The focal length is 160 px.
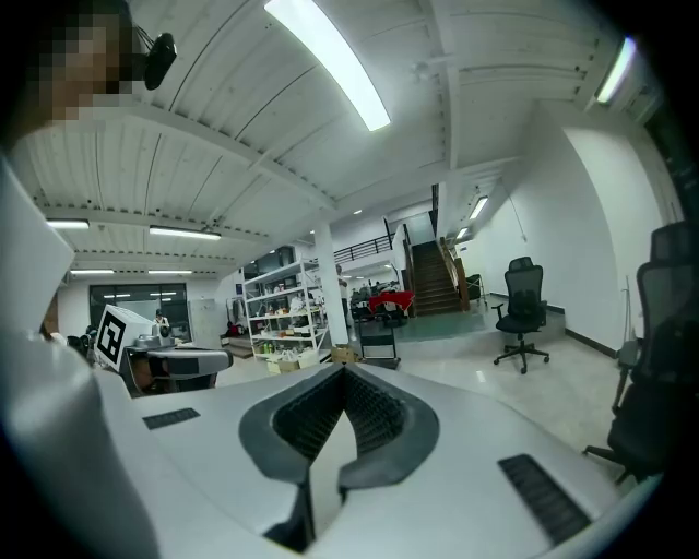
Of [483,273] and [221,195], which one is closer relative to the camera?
[221,195]

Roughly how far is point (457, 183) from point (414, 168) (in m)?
0.847

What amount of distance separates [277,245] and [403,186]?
9.654 feet

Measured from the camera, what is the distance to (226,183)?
1716 millimetres

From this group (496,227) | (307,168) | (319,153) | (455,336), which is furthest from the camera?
(496,227)

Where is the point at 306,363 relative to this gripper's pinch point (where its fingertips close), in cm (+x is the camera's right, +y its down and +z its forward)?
(-58.2, 114.2, 213.6)

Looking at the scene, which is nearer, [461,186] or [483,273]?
[461,186]

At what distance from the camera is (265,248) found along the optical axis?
3.869 m

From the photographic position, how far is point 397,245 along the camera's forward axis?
4789mm

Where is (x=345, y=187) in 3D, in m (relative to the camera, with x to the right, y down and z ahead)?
(-0.016, -1.514, 2.447)

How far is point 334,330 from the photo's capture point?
284.3 centimetres

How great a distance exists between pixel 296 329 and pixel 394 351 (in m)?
1.614

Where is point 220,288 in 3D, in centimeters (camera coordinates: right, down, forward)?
(-468.9, 27.3, 526.5)

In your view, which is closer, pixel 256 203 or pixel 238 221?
pixel 256 203

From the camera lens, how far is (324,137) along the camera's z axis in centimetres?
143.8

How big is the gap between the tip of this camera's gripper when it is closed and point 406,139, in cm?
240.9

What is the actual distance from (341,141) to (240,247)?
361.5cm

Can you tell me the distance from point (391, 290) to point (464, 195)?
2.761m

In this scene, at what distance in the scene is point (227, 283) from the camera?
554.9 cm

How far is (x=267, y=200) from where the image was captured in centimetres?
233.7

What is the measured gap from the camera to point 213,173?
1.452 m

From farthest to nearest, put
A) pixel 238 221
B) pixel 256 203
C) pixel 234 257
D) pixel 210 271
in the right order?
pixel 210 271 > pixel 234 257 > pixel 238 221 > pixel 256 203

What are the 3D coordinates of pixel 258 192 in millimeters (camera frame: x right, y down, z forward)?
(-1301, -1309, 2100)

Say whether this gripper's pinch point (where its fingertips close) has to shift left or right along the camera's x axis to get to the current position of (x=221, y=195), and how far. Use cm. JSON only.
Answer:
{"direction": "left", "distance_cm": 180.0}

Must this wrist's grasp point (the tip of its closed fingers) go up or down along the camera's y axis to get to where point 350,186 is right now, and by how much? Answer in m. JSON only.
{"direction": "up", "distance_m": 1.581}

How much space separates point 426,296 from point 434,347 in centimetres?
259.7

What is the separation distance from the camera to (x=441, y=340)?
2140mm
